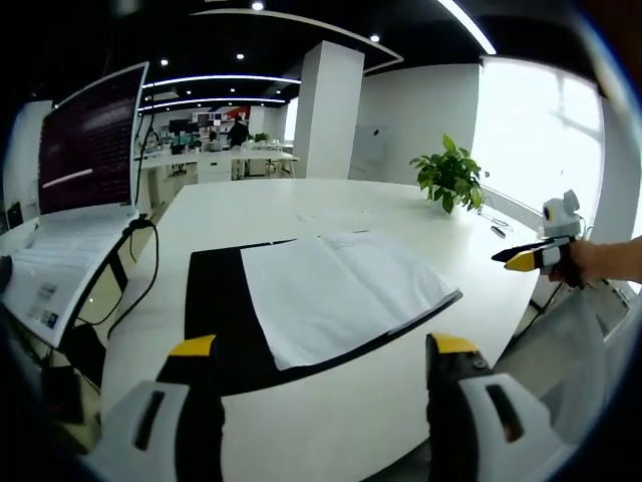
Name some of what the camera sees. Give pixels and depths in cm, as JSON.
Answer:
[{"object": "potted plant", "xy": [451, 176], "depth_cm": 82.0}]

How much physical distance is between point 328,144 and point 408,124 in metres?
1.310

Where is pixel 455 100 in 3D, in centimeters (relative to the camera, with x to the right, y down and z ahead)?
(177.6, -187.5, 194.3)

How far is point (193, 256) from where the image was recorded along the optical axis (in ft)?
1.262

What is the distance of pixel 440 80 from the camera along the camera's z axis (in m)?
2.028

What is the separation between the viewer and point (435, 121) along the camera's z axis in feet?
7.556

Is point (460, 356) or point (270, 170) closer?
point (460, 356)

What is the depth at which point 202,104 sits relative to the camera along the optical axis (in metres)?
4.934

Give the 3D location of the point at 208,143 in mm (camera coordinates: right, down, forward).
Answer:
(-2257, -1914, 3372)

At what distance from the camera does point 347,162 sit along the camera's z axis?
3122 millimetres

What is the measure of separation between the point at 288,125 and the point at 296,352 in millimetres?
7089

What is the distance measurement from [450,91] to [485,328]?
123.37 inches

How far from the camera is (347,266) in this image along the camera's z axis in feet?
1.340

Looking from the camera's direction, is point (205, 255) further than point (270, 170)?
No

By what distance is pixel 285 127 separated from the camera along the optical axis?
6.201m

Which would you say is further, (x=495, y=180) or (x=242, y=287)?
(x=495, y=180)

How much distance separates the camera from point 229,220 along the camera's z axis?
1.850ft

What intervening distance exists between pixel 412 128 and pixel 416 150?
376mm
